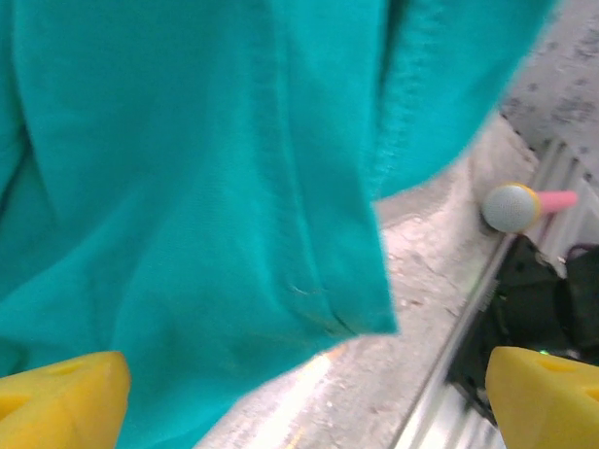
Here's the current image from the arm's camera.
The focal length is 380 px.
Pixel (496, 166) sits 452 mm from the camera.
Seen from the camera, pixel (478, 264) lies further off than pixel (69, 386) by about 314 mm.
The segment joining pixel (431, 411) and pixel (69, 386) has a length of 307 mm.
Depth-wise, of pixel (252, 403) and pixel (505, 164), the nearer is pixel (252, 403).
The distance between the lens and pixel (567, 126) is 525 mm.
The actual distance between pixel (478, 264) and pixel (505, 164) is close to 151 mm.
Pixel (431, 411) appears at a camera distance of 309 mm.
